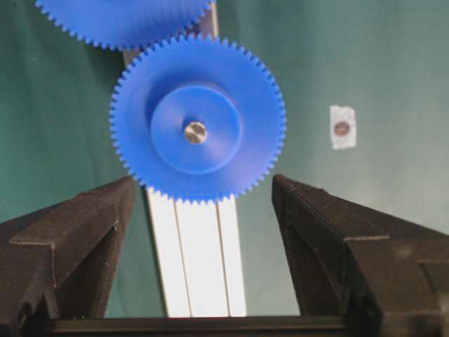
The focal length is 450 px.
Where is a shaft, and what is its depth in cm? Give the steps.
Position in the image: (195, 133)
Edges: (184, 132), (206, 132)
Apparent size = 206 - 184 = 22 px
Actual size ≈ 1.0 cm
Distance from the camera = focal length · actual size / apparent size = 450 · 1.0 / 22 = 20.5 cm
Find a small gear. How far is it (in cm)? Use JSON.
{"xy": [198, 118], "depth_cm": 21.2}
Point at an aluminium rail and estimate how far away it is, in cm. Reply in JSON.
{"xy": [200, 267], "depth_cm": 36.6}
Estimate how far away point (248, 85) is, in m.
0.222
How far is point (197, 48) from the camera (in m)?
0.217
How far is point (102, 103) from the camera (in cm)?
33.8
